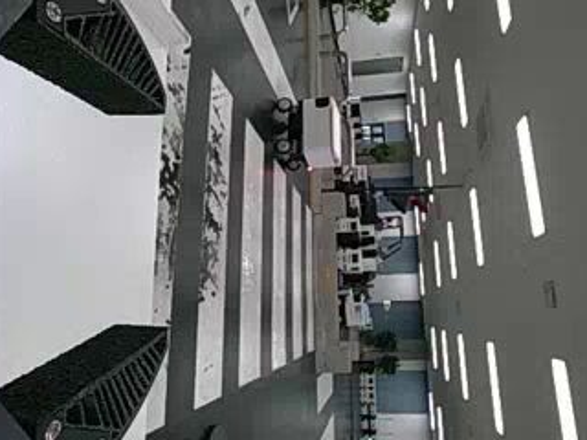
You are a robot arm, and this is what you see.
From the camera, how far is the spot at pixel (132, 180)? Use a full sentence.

The distance between the lens and the spot at pixel (132, 180) is 61.9 centimetres.

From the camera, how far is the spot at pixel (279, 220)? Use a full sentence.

The distance between the lens and the spot at pixel (279, 220) is 455.3 centimetres.

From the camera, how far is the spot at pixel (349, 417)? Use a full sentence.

The distance between the lens and the spot at pixel (349, 417) is 1073.8 centimetres.

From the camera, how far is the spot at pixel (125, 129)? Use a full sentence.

The distance between the lens and the spot at pixel (125, 129) is 61.1 centimetres.

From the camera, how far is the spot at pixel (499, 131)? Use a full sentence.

The distance between the lens and the spot at pixel (499, 131) is 491.4 centimetres.

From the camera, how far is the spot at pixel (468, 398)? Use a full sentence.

The distance between the lens and the spot at pixel (468, 398) is 734.2 centimetres.

